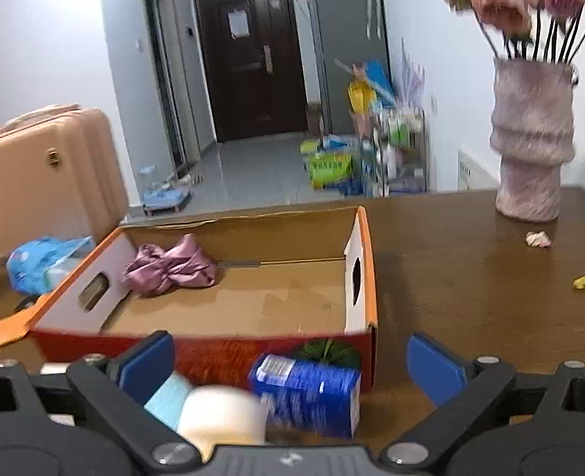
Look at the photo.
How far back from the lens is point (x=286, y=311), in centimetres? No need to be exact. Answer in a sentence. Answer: The camera sees point (x=286, y=311) at a depth of 42 cm.
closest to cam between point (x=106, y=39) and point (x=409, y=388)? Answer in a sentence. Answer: Between point (x=409, y=388) and point (x=106, y=39), the nearer to the camera turns out to be point (x=409, y=388).
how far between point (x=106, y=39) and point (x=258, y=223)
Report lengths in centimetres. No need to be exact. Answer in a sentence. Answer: In the real scene, point (x=106, y=39) and point (x=258, y=223) are separated by 269 cm, point to point.
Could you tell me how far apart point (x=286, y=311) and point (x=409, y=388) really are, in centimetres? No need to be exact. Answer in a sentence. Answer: The distance from point (x=286, y=311) to point (x=409, y=388) is 16 cm.
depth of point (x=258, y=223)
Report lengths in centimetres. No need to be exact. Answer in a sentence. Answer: From where the picture was taken, point (x=258, y=223) is about 49 cm away.
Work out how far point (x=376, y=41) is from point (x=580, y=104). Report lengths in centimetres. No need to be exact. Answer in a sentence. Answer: Going straight from point (x=376, y=41) to point (x=580, y=104) covers 244 cm.
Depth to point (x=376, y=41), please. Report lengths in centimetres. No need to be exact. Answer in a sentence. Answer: Along the camera's viewing axis, point (x=376, y=41) is 271 cm out.
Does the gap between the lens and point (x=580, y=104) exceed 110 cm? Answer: no
